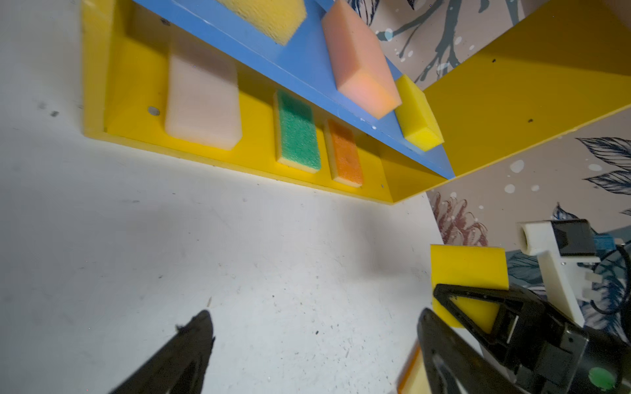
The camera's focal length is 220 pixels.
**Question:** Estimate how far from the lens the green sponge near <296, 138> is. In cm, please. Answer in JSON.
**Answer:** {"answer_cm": 32.4}

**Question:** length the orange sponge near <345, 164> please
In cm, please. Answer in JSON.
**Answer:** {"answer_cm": 11.5}

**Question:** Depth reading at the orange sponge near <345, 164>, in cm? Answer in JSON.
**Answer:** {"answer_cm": 38.8}

